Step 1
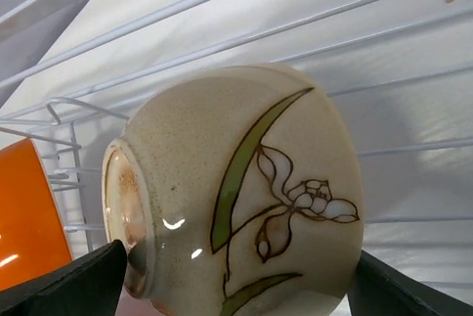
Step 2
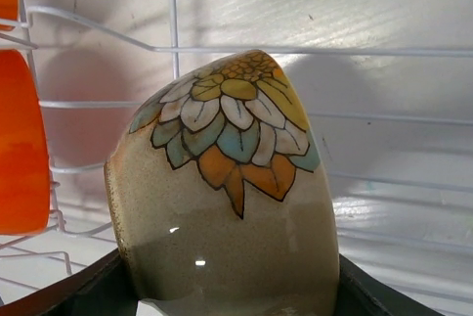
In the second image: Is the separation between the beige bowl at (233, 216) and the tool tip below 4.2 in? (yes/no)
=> Yes
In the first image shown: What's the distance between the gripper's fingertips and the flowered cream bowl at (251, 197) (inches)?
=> Roughly 1.8 in.
